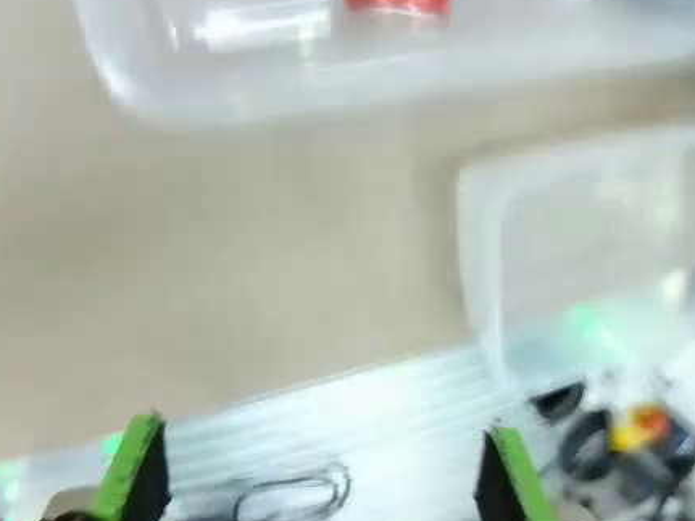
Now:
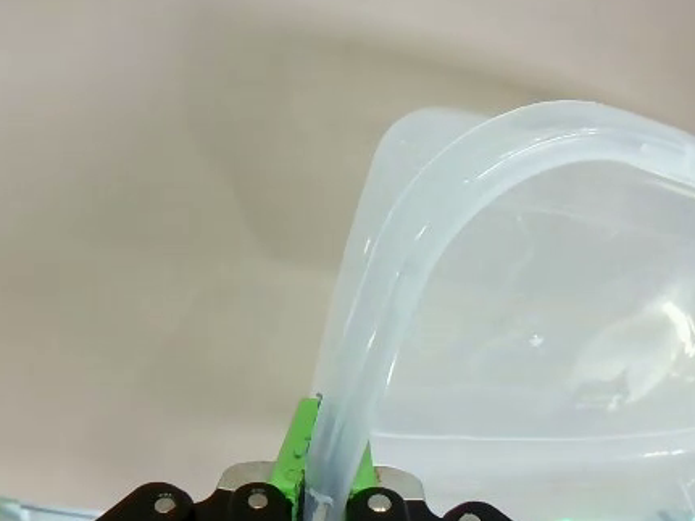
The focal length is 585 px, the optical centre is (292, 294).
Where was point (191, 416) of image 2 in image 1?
[225, 323]
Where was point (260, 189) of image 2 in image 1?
[200, 163]
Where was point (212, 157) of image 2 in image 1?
[164, 157]
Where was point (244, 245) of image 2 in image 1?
[206, 200]
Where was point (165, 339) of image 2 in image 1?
[186, 277]
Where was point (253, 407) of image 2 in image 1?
[262, 300]
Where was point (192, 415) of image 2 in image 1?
[226, 321]
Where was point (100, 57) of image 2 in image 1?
[76, 130]
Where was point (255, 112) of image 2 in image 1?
[176, 121]
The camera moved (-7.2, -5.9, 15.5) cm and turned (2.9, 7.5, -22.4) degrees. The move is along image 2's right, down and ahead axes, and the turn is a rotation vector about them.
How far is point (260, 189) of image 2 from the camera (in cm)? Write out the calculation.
Match in image 1: (200, 163)
Lens distortion: small
With the camera's turn undone = (200, 163) rotated by (-2.9, -7.5, 22.4) degrees = (176, 150)
Disparity in x = 176 - 260 = -84 px
Pixels from centre = 176 - 292 = -116 px
Depth = (focal length * move right - pixels from centre * move ahead) / disparity = (585 * (-7.2) - (-116) * 15.5) / (-84) = (-4212 - (-1798)) / (-84) = -2414 / (-84) = 28.7 cm
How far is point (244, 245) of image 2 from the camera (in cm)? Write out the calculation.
Match in image 1: (206, 200)
Lens distortion: small
With the camera's turn undone = (206, 200) rotated by (-2.9, -7.5, 22.4) degrees = (167, 187)
Disparity in x = 167 - 244 = -77 px
Pixels from centre = 167 - 292 = -125 px
Depth = (focal length * move right - pixels from centre * move ahead) / disparity = (585 * (-7.2) - (-125) * 15.5) / (-77) = (-4212 - (-1937.5)) / (-77) = -2274.5 / (-77) = 29.5 cm
